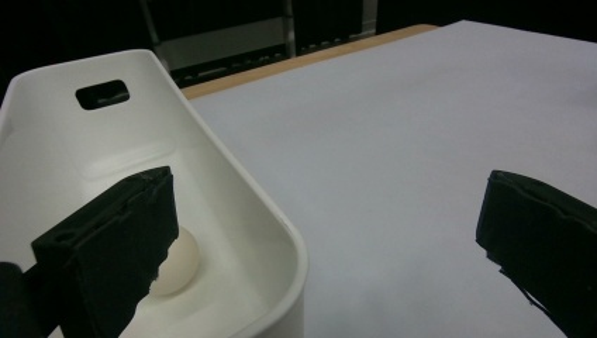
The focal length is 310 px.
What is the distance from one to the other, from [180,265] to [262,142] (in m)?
0.156

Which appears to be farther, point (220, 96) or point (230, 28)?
point (230, 28)

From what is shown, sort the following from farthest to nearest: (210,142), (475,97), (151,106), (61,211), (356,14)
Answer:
(356,14)
(475,97)
(151,106)
(61,211)
(210,142)

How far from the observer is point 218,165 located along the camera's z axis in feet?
0.495

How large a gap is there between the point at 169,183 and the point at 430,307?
6.12 inches

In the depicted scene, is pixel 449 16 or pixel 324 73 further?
pixel 449 16

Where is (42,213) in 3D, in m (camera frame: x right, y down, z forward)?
(-0.163, 0.028, 0.193)

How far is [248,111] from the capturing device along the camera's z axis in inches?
14.39

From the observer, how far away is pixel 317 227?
0.218m

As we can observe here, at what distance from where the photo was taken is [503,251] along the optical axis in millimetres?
79

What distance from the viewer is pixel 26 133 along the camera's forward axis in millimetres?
200

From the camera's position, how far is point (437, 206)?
0.228m

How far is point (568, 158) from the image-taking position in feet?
0.862

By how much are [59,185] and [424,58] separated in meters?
0.483

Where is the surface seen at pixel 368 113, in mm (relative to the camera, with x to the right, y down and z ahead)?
(79, -63, 346)

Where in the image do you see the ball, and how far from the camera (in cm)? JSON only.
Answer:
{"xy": [175, 271], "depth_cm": 18.1}

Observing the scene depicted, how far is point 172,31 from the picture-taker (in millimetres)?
1569

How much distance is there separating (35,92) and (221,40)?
164.5 centimetres
